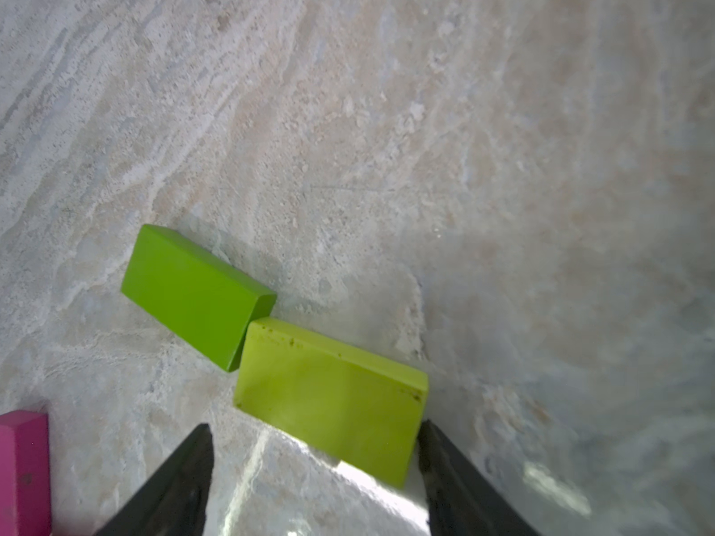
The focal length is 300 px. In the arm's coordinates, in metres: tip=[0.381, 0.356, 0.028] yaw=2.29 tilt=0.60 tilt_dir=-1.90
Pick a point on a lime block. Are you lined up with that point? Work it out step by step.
Lime block: at (329, 398)
Spot straight below the gripper: (323, 438)
Error right in the picture ≈ 0.001 m
Error up in the picture ≈ 0.012 m
Picture right, in the arm's axes = (cos(yaw), sin(yaw)) = (cos(2.29), sin(2.29)) = (-0.659, 0.752)
Picture up, in the arm's axes = (-sin(yaw), cos(yaw)) = (-0.752, -0.659)
Move = error right × picture right + error up × picture up = 0.001 × (-0.659, 0.752) + 0.012 × (-0.752, -0.659) = (-0.010, -0.007) m
Target = tip + move = (0.381, 0.356) + (-0.010, -0.007) = (0.371, 0.349) m
Length of the move = √((-0.010)² + (-0.007)²) = 0.012 m
Lined up (within 0.02 m)? 0.012 < 0.02, so yes
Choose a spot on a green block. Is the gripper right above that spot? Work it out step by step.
Green block: at (192, 295)
Spot straight below the gripper: (323, 438)
Error right in the picture ≈ -0.052 m
Error up in the picture ≈ 0.041 m
Picture right, in the arm's axes = (cos(yaw), sin(yaw)) = (cos(2.29), sin(2.29)) = (-0.659, 0.752)
Picture up, in the arm's axes = (-sin(yaw), cos(yaw)) = (-0.752, -0.659)
Move = error right × picture right + error up × picture up = -0.052 × (-0.659, 0.752) + 0.041 × (-0.752, -0.659) = (0.003, -0.066) m
Target = tip + move = (0.381, 0.356) + (0.003, -0.066) = (0.384, 0.290) m
Length of the move = √(0.003² + (-0.066)²) = 0.066 m
Lined up (within 0.02 m)? 0.066 ≥ 0.02, so no
